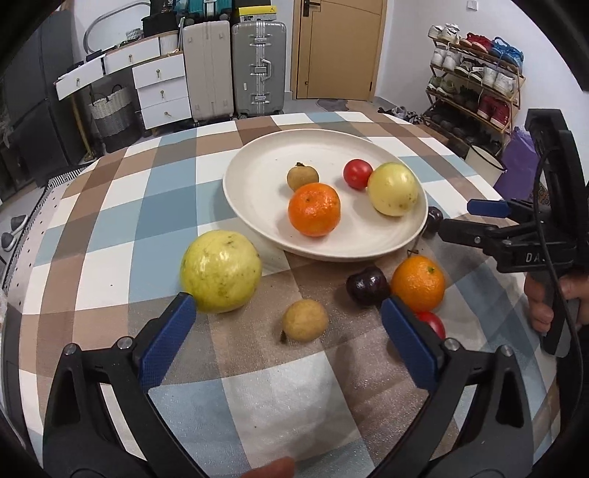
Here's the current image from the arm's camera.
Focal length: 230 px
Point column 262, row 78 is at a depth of 122.4 cm.
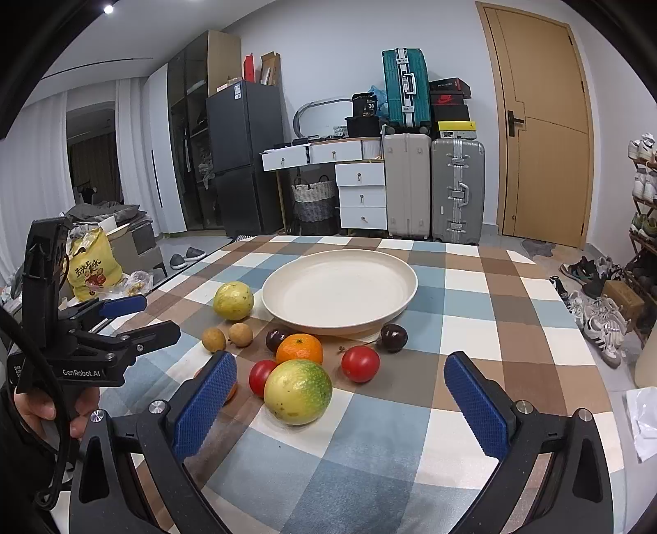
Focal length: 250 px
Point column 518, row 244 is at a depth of 159.2 cm.
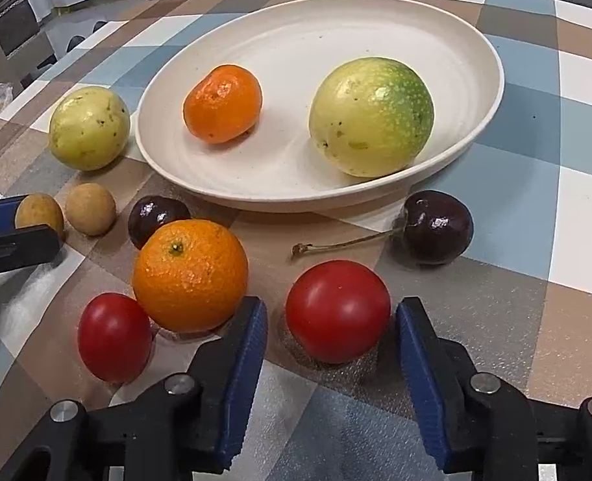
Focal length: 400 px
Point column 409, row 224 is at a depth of 13.5 cm.
